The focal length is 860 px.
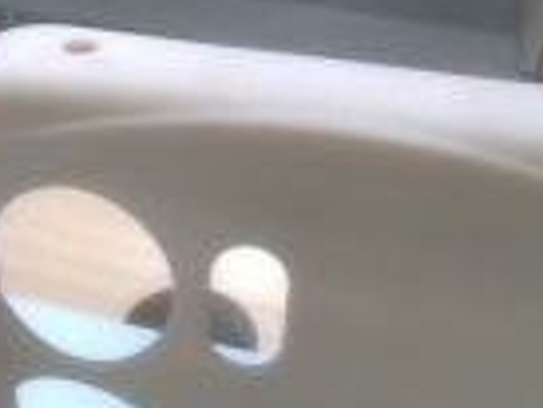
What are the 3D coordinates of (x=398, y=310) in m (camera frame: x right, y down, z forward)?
(0.010, 0.009, 0.074)

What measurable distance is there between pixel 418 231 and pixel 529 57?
1620mm

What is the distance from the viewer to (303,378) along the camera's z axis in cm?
7.8

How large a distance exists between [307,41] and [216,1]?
21.9cm

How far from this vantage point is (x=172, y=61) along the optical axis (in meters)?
0.07

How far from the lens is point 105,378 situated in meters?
0.08

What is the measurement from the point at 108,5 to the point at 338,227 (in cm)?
167.5

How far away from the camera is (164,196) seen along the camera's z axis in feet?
0.24

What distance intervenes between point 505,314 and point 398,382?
0.01 metres

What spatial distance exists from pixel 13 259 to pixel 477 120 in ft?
0.94

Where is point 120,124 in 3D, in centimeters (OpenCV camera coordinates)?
(-1.2, -0.7, 7.0)

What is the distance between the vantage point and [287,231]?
0.236ft

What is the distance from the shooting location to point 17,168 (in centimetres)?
7.4

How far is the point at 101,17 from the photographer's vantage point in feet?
5.38

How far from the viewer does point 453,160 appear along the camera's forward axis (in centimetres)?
6.7

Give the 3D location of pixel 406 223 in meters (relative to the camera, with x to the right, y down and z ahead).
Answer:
(0.011, 0.001, 0.070)

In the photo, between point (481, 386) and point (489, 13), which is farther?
point (489, 13)

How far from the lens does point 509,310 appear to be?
0.236ft
